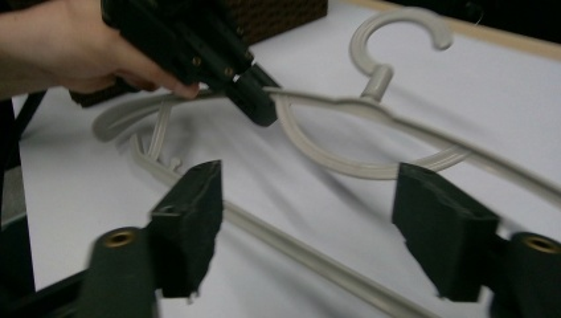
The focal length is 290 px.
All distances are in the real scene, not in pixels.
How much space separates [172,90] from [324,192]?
0.436 feet

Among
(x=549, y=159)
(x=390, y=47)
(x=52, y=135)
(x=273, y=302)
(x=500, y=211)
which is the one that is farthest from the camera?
(x=390, y=47)

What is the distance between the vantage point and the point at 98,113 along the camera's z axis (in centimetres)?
32.2

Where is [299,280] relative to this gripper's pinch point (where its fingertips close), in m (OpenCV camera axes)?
(0.003, 0.064, 0.059)

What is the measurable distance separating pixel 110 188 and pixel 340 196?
0.621 feet

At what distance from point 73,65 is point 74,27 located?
2.7 centimetres

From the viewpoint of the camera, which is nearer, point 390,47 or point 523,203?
point 523,203

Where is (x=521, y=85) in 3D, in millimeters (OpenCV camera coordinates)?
(242, -74, 284)

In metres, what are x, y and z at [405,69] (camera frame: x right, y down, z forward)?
(0.144, -0.103, 0.325)

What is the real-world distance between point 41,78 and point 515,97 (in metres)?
0.407

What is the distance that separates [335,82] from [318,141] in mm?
98

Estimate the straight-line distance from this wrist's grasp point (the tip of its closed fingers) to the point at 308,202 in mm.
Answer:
101

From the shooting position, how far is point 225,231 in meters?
0.200

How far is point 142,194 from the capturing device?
0.763 feet

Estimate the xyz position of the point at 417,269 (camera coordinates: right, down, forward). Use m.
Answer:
(0.082, 0.065, 0.169)

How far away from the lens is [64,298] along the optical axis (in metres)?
0.061

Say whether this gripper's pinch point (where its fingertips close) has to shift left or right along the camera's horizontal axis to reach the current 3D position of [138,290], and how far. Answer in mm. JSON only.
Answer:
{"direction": "left", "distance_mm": 34}

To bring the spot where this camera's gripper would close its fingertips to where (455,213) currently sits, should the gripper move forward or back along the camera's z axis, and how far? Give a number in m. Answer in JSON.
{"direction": "back", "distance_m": 0.043}

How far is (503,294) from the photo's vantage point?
63 mm

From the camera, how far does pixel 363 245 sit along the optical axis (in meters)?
0.182

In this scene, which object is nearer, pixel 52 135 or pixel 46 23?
pixel 46 23

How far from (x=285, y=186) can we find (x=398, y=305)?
109mm

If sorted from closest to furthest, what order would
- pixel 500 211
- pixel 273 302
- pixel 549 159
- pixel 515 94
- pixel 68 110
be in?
pixel 273 302, pixel 500 211, pixel 549 159, pixel 515 94, pixel 68 110

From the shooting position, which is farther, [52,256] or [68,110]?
[68,110]

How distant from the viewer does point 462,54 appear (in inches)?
13.21

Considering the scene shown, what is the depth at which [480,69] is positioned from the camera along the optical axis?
311 millimetres

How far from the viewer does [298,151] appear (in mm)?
248
